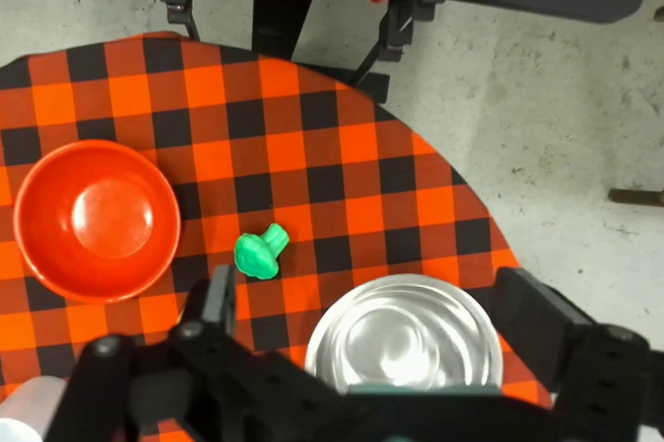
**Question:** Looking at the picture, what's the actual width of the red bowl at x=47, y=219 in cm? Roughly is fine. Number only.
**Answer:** 16

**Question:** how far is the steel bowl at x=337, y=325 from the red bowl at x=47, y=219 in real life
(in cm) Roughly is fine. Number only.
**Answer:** 32

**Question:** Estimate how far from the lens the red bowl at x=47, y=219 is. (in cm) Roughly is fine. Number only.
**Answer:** 48

